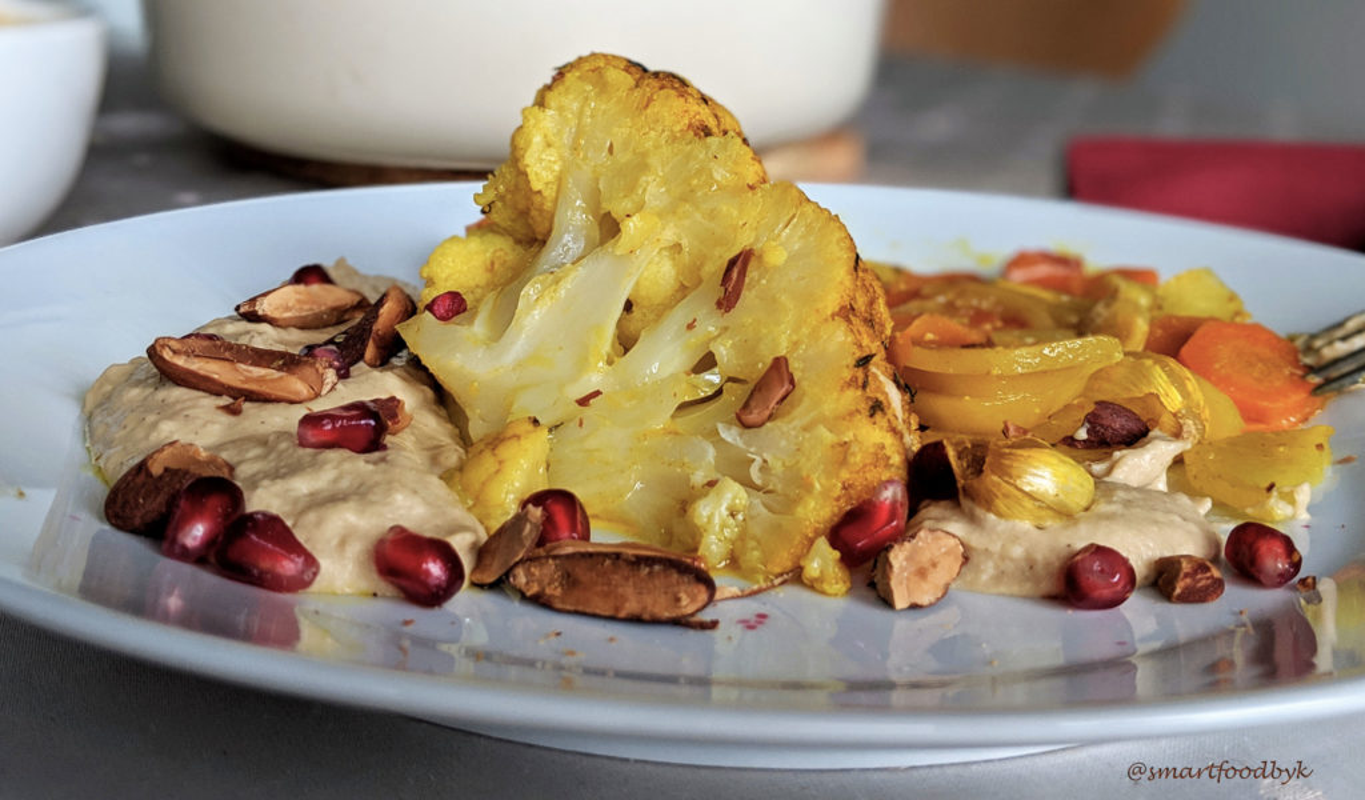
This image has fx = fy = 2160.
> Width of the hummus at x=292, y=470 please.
about 5.1 centimetres
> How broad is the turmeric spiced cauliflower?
about 7.3 centimetres
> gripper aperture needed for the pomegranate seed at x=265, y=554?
about 0.8 centimetres
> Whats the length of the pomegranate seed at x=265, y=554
about 1.2 centimetres
